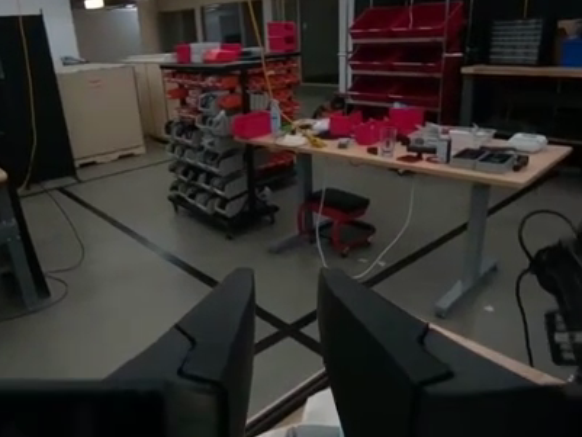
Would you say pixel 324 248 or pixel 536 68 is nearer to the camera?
pixel 324 248

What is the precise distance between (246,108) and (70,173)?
292.9cm

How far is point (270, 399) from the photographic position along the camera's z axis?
206.8cm

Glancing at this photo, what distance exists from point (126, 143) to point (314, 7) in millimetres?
3162

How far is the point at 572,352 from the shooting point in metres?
0.496

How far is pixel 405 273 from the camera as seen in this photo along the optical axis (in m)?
3.118

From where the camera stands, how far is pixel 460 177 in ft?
7.680

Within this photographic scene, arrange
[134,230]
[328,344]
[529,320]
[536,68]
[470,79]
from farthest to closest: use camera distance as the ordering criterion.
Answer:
[470,79], [536,68], [134,230], [529,320], [328,344]

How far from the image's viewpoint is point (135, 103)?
5925 millimetres

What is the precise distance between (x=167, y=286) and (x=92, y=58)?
4.066 meters

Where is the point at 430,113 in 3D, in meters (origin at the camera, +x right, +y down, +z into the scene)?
(1.540, -1.166, 5.373)

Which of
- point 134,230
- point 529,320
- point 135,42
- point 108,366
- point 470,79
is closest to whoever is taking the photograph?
point 108,366

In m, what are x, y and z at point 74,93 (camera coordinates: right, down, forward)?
(-2.554, -1.473, 5.308)

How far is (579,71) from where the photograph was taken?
4.136 m

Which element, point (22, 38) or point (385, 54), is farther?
point (385, 54)

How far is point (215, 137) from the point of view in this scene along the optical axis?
3.471 m

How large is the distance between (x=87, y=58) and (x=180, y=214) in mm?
2944

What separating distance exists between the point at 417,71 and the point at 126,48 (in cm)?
369.8

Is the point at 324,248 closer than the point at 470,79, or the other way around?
the point at 324,248

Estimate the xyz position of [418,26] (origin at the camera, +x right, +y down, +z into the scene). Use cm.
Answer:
(140.4, -212.5, 530.6)

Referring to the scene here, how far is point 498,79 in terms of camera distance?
4.970 m

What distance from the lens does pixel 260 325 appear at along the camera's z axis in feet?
8.467

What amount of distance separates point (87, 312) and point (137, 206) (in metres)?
1.781
